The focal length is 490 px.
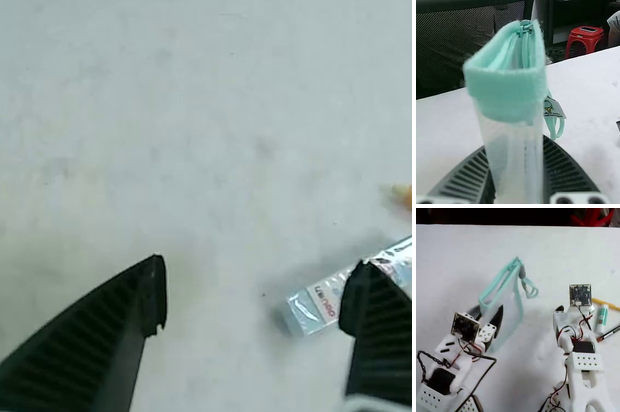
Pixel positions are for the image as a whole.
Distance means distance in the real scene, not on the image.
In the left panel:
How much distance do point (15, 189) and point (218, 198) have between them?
8.8 cm

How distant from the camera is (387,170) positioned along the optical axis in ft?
0.749

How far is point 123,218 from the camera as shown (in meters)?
0.211

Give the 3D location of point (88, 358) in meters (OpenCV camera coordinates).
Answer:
(-0.023, 0.029, 0.095)

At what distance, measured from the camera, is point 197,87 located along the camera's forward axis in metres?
0.234

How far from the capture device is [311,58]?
0.244 m

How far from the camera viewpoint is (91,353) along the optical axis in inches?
3.80

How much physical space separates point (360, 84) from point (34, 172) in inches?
6.21

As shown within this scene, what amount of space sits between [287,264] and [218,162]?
0.177 feet

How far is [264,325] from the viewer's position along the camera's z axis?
0.203 metres

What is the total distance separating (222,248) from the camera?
21.3 centimetres

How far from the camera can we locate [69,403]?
86mm

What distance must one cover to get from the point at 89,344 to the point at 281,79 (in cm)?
17.6

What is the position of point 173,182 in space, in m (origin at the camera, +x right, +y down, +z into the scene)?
(-0.014, -0.010, 0.217)

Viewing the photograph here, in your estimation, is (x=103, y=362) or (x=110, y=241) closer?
(x=103, y=362)

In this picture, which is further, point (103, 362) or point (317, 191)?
point (317, 191)

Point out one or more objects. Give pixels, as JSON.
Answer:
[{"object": "small foil-wrapped eraser", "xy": [323, 298]}]
